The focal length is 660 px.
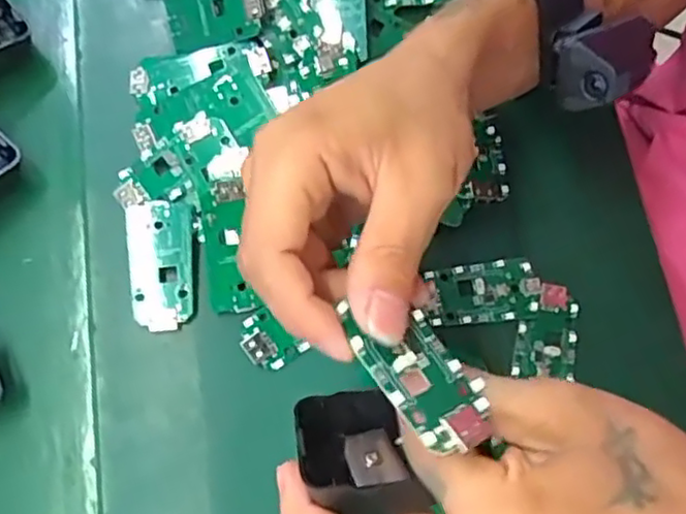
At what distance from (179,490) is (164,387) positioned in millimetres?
48

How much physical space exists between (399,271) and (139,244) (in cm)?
16.9

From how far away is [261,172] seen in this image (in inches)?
8.45

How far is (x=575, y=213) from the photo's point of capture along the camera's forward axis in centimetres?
35.6

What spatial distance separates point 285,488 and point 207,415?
0.094 metres

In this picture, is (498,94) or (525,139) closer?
(498,94)

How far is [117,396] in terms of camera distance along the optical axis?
1.060 feet

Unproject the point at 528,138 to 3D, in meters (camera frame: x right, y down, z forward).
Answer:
(0.101, -0.064, 0.357)

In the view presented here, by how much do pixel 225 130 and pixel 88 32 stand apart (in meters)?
0.113

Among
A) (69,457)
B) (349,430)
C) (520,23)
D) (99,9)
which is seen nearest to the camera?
(349,430)

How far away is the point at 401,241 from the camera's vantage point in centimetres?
22.1

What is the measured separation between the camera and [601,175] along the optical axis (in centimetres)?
35.3

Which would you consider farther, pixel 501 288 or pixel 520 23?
pixel 501 288

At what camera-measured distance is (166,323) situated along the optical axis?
0.329 m

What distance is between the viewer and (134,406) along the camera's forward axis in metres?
0.322

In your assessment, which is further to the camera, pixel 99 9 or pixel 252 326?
pixel 99 9

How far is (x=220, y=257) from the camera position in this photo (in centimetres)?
33.1

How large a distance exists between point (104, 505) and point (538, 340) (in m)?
0.221

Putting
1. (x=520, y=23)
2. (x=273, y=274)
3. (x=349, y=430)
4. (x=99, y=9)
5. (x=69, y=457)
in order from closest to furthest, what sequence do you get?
(x=273, y=274) → (x=349, y=430) → (x=520, y=23) → (x=69, y=457) → (x=99, y=9)

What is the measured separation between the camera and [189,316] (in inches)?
13.00

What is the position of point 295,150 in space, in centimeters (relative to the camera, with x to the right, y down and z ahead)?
(-1.5, -3.4, 21.4)

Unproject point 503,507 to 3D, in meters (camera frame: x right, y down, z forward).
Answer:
(0.048, 0.075, 0.197)

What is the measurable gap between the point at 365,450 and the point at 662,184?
0.934 feet
